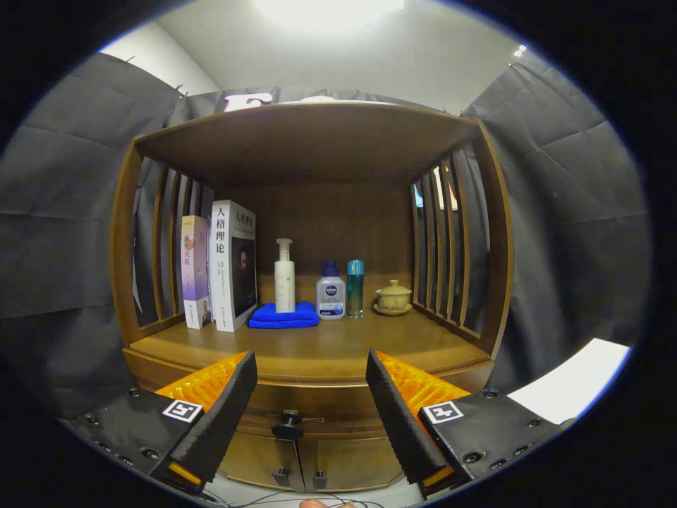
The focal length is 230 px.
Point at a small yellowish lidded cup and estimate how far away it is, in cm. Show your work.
Pixel: (393, 297)
Opposite edges: (375, 299), (410, 296)
Size in the image = √((410 - 375)² + (299 - 296)²) = 35 px
Actual size ≈ 7.9 cm
Depth = focal length × actual size / size in the image = 230 × 7.9 / 35 = 51.9 cm
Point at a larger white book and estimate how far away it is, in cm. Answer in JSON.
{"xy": [233, 264], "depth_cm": 40.2}
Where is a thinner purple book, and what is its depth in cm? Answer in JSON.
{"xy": [194, 271], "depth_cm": 37.9}
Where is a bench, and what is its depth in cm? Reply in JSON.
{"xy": [312, 349], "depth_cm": 32.5}
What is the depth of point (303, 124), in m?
0.288
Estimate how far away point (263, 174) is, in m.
0.500
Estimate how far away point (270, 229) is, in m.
0.590
